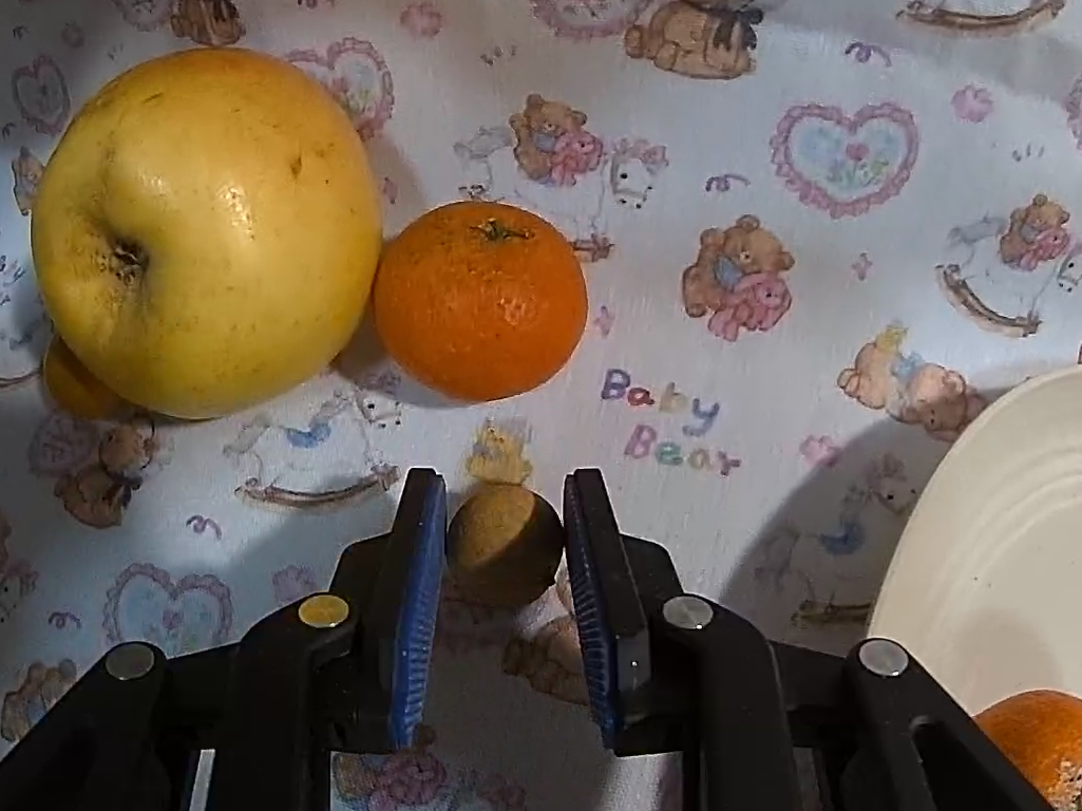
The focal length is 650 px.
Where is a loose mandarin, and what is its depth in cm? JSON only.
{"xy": [480, 301], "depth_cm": 13.9}
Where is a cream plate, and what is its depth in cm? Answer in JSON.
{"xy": [1031, 539], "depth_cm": 10.8}
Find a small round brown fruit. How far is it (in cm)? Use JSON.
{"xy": [504, 547], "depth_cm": 11.4}
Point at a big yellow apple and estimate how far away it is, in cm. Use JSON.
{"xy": [203, 232], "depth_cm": 10.9}
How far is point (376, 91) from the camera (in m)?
0.161
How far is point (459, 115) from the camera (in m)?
0.159
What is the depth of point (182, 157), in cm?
10.8
